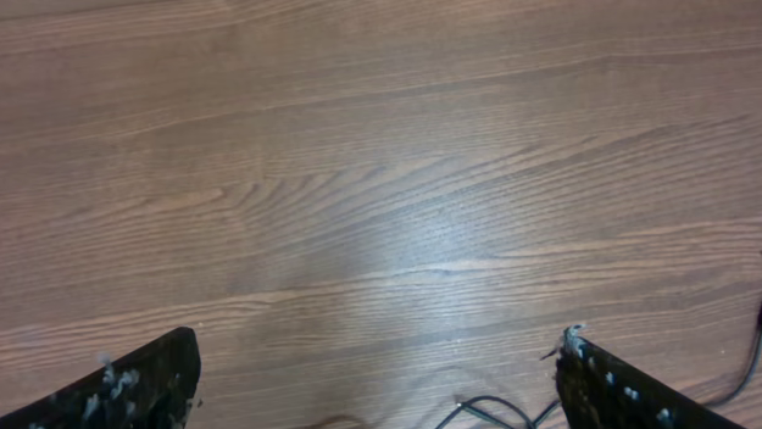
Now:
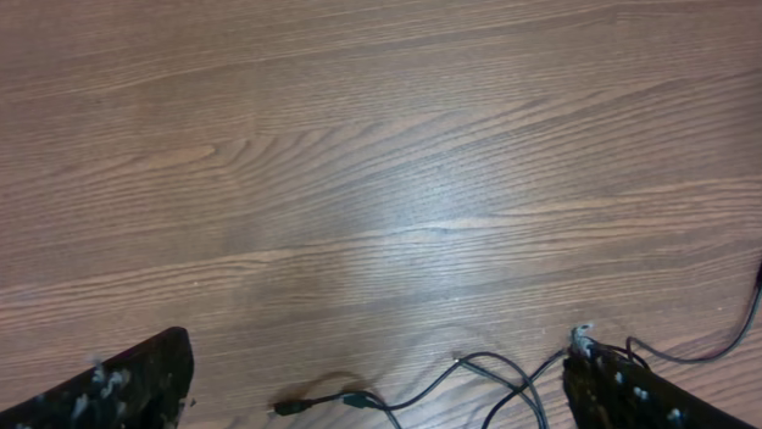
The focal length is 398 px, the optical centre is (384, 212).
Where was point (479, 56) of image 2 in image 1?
[478, 104]
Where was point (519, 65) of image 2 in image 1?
[516, 112]
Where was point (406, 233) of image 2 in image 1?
[408, 275]
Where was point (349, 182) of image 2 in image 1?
[352, 224]
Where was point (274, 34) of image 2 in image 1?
[283, 84]
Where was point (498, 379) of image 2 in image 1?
[501, 424]
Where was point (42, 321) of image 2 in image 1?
[46, 362]
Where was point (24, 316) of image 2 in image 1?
[29, 357]
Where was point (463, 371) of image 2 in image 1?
[466, 415]
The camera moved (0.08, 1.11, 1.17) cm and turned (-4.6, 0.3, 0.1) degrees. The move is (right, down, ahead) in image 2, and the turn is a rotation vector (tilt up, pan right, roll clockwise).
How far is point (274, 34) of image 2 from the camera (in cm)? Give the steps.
Same point in image 1: (283, 84)
Lens distortion: small
Corrected for the turn = (283, 84) rotated by (4.6, -0.3, -0.1) degrees = (277, 48)
Shift in y = 48 - 34 = 14 px
Pixels from centre = 48 - 212 = -164 px
Depth = (focal length * move down - pixels from centre * move ahead) / shift = (398 * 1.11 - (-164) * 1.17) / 14 = (441.78 - (-191.88)) / 14 = 633.66 / 14 = 45.3 cm
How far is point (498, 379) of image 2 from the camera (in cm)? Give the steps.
Same point in image 1: (501, 424)
Lens distortion: small
Corrected for the turn = (501, 424) rotated by (4.6, -0.3, -0.1) degrees = (495, 384)
Shift in y = 384 - 379 = 5 px, too small to triangulate
Depth ~ 41.1 cm
